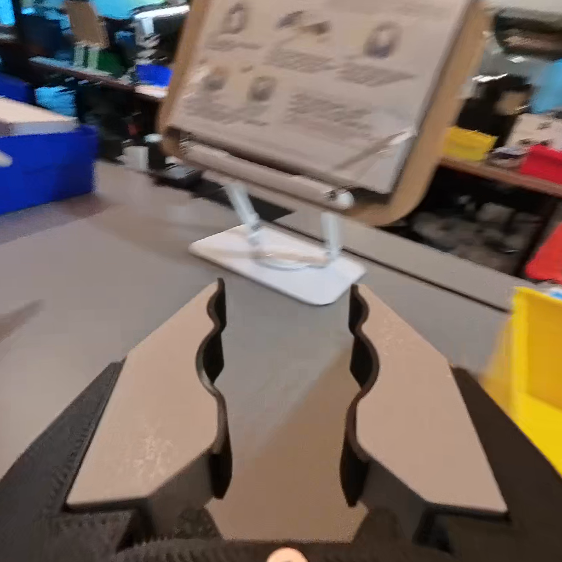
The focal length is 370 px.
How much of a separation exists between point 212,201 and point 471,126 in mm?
2330

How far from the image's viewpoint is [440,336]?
44.6 cm

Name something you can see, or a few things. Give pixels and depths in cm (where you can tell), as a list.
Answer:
- mailer box [1, 114]: 57.6 cm
- blue bin [6, 171]
- tilted instruction board [326, 33]: 41.0 cm

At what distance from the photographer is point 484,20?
1.181 feet

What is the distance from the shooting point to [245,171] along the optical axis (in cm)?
42.4

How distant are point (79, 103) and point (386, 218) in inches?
138.48

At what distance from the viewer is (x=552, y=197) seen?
1.548m

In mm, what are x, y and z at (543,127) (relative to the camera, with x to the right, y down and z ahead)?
(1269, -723, 1820)

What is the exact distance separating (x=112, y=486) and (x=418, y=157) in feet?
1.252

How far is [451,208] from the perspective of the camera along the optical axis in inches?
89.35

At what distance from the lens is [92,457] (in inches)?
2.64

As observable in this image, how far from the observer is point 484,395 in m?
0.080

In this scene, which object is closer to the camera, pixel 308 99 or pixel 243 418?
pixel 243 418

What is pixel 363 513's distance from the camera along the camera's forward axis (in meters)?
0.232

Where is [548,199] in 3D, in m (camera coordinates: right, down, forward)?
(1.119, -0.331, 1.548)

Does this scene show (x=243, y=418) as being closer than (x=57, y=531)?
No

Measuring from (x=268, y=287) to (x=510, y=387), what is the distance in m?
0.307

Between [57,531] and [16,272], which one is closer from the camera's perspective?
[57,531]
